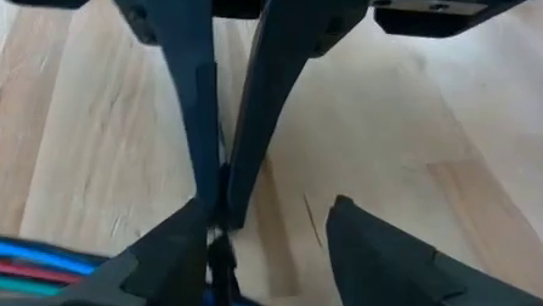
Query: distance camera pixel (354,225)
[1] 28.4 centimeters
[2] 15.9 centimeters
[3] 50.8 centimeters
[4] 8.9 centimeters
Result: 4
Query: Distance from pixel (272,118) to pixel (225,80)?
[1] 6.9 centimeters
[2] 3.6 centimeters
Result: 1
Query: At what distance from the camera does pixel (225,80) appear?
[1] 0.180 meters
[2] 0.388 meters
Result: 1
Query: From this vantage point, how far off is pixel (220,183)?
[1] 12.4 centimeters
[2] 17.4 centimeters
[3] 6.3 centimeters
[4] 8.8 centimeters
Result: 1
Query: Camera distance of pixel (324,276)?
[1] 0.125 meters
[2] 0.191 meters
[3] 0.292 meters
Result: 1
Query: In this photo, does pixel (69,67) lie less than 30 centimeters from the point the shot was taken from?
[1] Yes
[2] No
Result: 1
